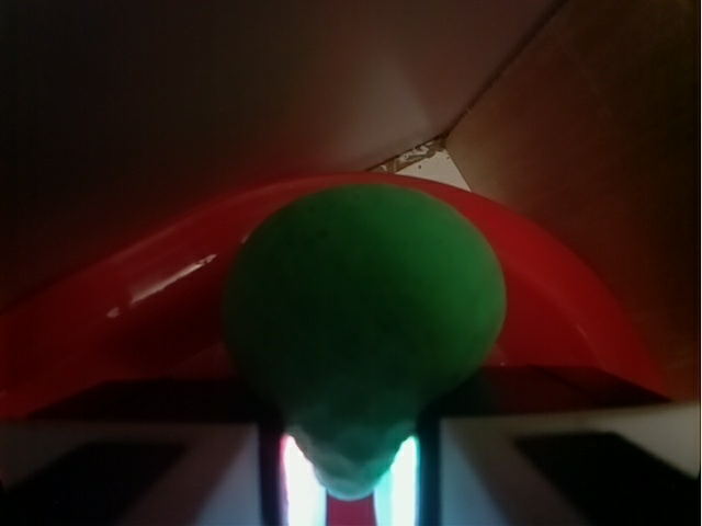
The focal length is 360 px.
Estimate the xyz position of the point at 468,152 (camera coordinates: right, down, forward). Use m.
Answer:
(0.033, -0.028, 0.086)

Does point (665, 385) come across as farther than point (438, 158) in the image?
No

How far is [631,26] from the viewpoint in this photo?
0.042 m

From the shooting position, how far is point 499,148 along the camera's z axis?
3.01 inches

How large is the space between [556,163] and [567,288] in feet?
0.076

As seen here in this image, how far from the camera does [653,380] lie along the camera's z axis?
0.063 metres

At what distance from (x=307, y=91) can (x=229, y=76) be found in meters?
0.012

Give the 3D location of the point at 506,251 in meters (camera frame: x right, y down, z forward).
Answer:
(0.031, -0.003, 0.065)

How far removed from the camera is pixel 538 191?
7.2 centimetres

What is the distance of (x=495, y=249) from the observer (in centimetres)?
6.4

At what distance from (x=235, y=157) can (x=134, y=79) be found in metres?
0.021

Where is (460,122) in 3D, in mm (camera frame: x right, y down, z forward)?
(30, -34, 84)

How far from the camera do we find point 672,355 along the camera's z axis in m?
0.060

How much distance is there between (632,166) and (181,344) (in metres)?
0.081

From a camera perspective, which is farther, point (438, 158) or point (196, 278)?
point (438, 158)

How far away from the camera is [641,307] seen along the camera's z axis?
6.2 cm

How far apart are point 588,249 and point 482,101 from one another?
1.45 inches

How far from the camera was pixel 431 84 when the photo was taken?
6.1cm

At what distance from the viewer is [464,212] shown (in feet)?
0.213

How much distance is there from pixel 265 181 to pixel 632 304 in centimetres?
7.1
